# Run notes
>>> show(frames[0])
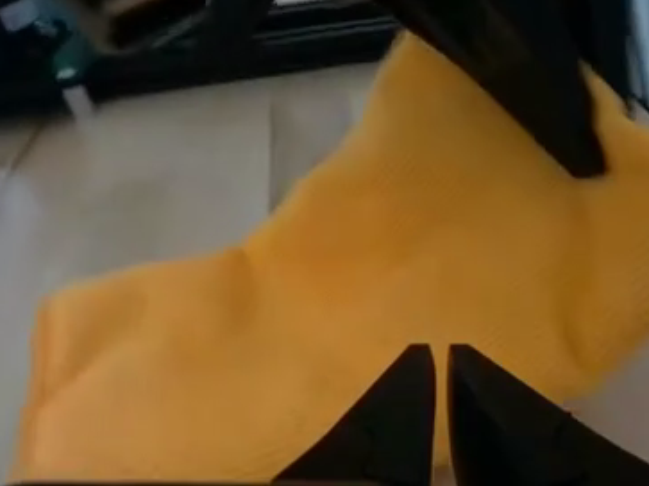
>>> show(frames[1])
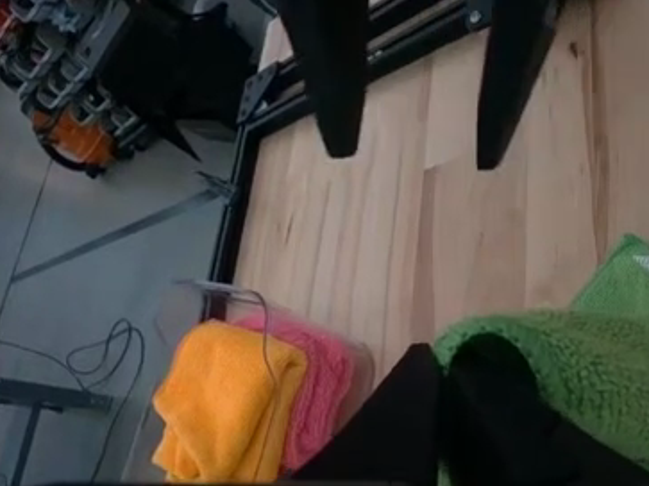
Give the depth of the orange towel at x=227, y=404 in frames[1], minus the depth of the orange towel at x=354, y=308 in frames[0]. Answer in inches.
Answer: 8.3 in
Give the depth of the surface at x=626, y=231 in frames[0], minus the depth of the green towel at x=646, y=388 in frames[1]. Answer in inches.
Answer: 1.1 in
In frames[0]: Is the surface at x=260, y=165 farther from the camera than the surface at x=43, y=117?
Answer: No
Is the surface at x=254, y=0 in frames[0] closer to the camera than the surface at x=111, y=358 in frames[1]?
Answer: Yes
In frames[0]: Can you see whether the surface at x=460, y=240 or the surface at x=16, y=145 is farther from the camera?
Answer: The surface at x=16, y=145
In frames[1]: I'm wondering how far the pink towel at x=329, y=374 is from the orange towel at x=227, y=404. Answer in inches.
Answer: ~2.8 in
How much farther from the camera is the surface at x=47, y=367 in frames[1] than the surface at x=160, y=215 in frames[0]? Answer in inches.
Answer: 114.8 in
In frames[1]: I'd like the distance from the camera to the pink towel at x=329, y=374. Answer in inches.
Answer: ~15.8 in
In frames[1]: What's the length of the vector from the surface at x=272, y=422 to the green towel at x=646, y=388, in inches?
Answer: ~12.0 in
